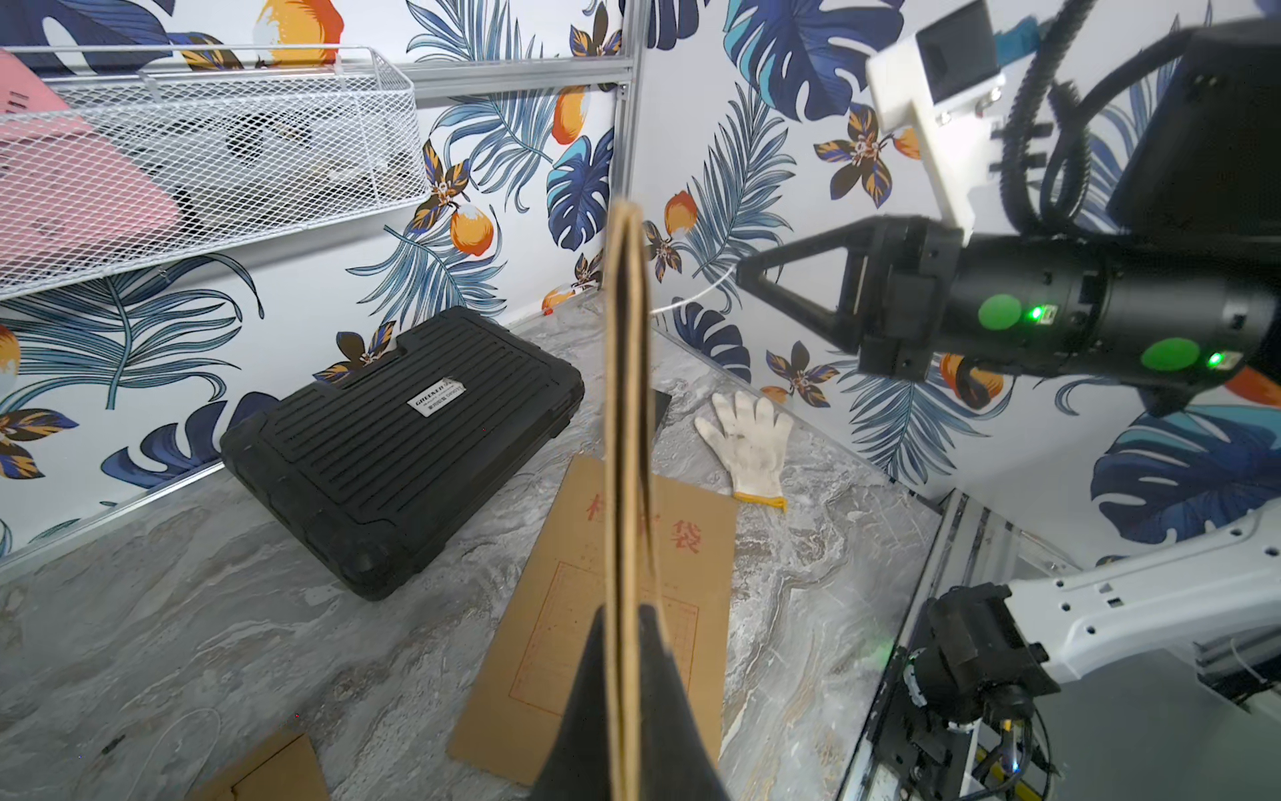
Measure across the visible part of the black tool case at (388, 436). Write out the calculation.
True span: about 36.0 cm
Edge pixels: (293, 532), (499, 326)
Span in pixels = sqrt((499 - 293)^2 + (532 - 326)^2) = 291 px
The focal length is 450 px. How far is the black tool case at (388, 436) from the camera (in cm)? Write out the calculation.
Depth = focal length * true span / span in pixels = 450 * 36.0 / 291 = 55.7 cm
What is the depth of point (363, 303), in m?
0.652
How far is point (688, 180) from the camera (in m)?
0.801
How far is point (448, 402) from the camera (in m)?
0.586
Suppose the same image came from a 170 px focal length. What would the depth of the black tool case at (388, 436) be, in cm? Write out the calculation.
Depth = focal length * true span / span in pixels = 170 * 36.0 / 291 = 21.0 cm
